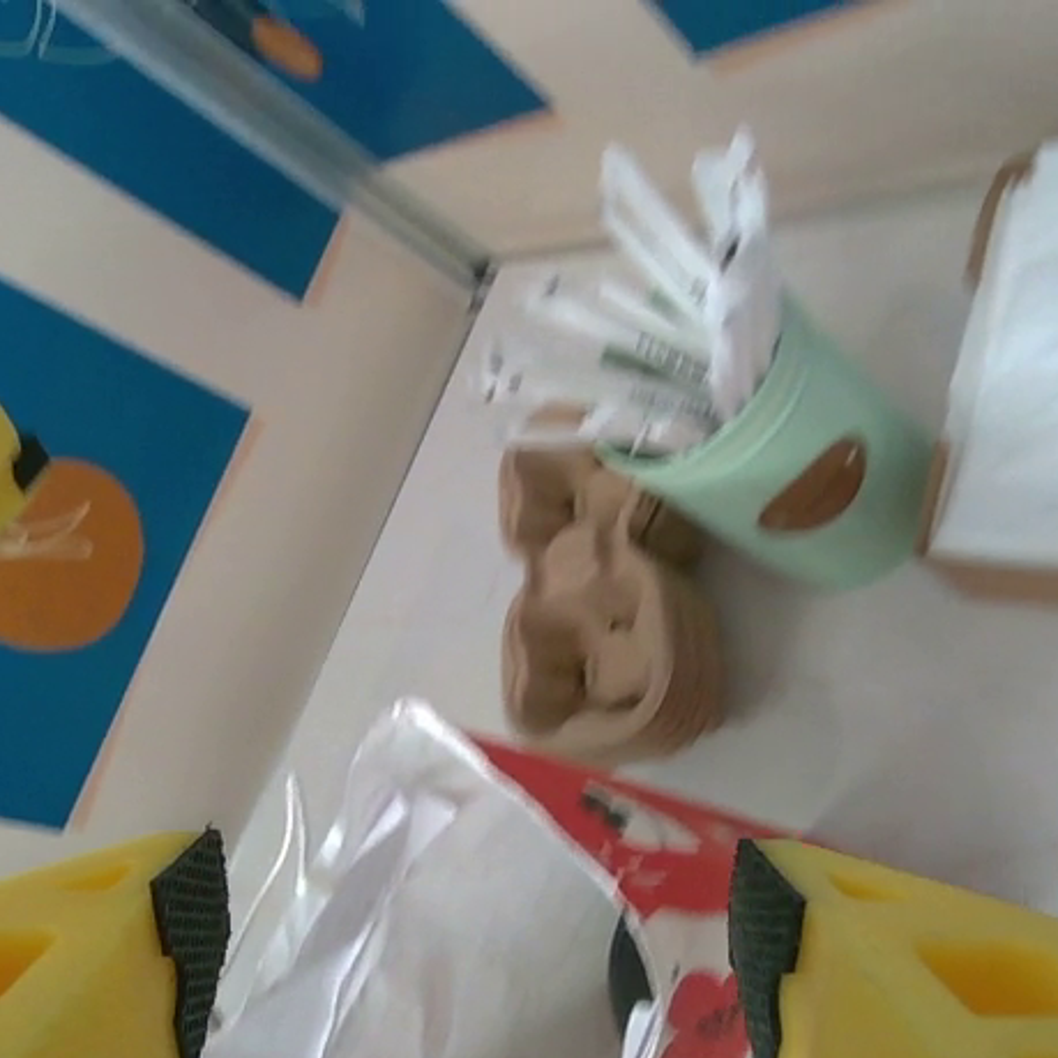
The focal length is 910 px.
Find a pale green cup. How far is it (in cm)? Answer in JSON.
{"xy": [835, 529], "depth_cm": 42.3}
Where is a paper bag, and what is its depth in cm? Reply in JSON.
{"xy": [432, 973], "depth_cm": 33.8}
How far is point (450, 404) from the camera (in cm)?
83.6
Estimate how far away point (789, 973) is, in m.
0.078
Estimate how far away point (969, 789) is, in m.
0.394
